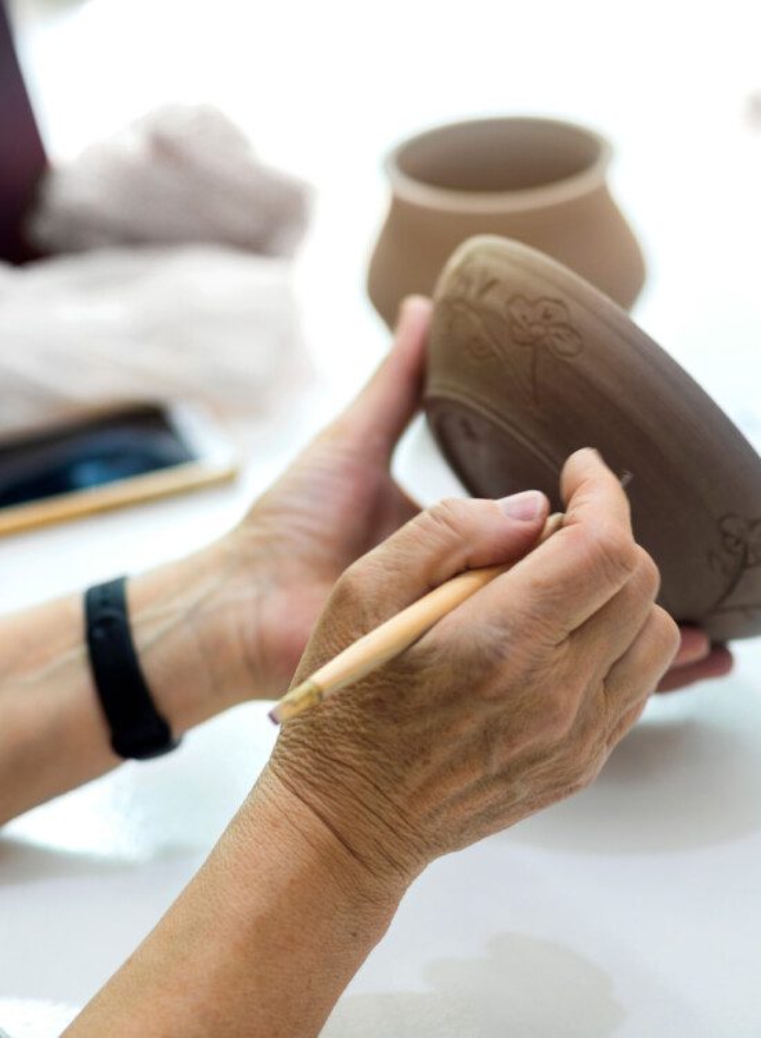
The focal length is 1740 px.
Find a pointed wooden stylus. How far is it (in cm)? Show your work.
Pixel: (392, 637)
Edges: (273, 720), (561, 521)
Span in the image = √((561 − 273)² + (720 − 521)²) = 350 px
Real span ≈ 10.3 cm
Distance = focal length × real span / span in the image = 1740 × 10.3 / 350 = 51.2 cm
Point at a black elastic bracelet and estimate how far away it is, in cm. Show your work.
Pixel: (122, 676)
Edges: (97, 586), (145, 759)
Span in the image = √((145 − 97)² + (759 − 586)²) = 180 px
Real span ≈ 6.8 cm
Distance = focal length × real span / span in the image = 1740 × 6.8 / 180 = 65.7 cm
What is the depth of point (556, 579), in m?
0.523
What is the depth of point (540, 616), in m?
0.523
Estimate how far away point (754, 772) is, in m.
0.635
